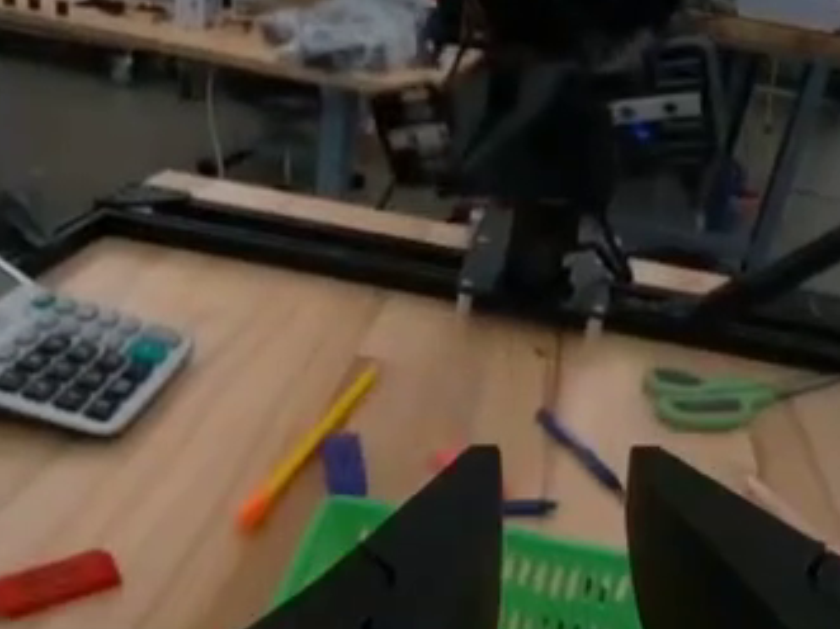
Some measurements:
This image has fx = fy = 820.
quick check: the yellow pencil located at 252,516 left or right of the tool tip
[A] left
[B] right
-> A
Robot, how far are your fingertips from the blue pen located at 557,429?
[A] 19.5 cm
[B] 41.2 cm
-> B
Along the gripper's pointing direction, would the yellow pencil located at 252,516 lie beyond a 40 cm advance?
[A] No
[B] Yes
-> A
